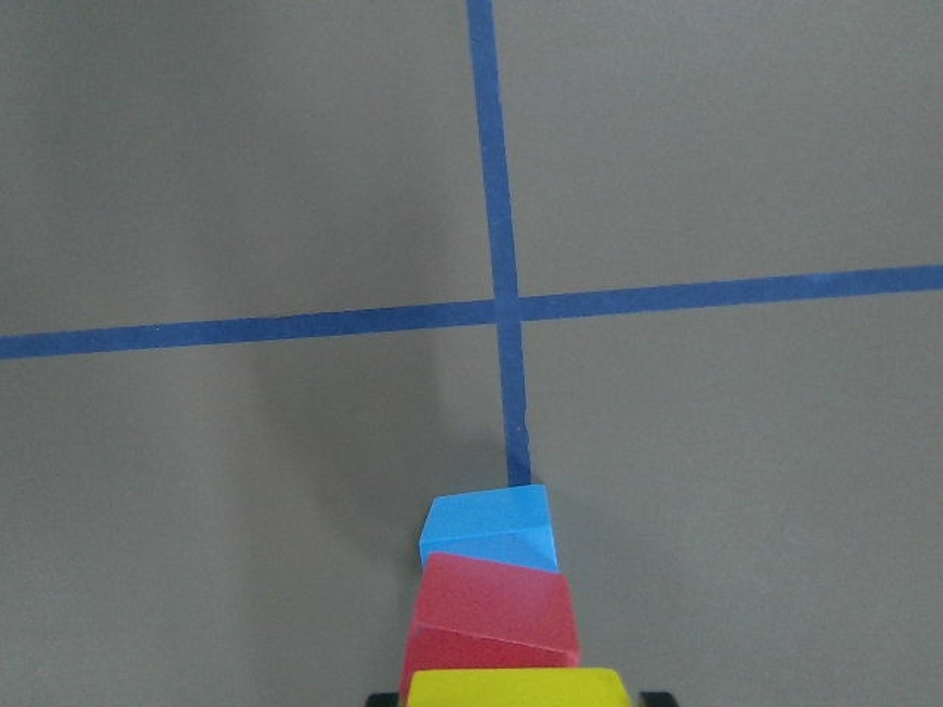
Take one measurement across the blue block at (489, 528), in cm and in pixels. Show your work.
Physical span ≈ 4.8 cm
Endpoints: (423, 528), (551, 528)
Span in pixels = 551 − 423 = 128 px
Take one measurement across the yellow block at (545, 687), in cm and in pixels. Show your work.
Physical span ≈ 4.9 cm
Endpoints: (411, 687), (625, 687)
Span in pixels = 625 − 411 = 214 px
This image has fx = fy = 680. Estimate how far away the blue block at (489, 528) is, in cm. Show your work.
Depth = focal length × physical span ÷ span in pixels = 680 × 4.8 ÷ 128 = 25.5 cm
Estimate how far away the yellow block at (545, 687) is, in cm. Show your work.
Depth = focal length × physical span ÷ span in pixels = 680 × 4.9 ÷ 214 = 15.6 cm
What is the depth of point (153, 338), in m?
0.289
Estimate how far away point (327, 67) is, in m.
0.271
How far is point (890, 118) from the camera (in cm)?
26.5
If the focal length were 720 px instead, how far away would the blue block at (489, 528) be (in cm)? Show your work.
Depth = focal length × physical span ÷ span in pixels = 720 × 4.8 ÷ 128 = 27.0 cm
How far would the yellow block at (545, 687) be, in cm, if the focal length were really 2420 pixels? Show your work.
Depth = focal length × physical span ÷ span in pixels = 2420 × 4.9 ÷ 214 = 55.4 cm
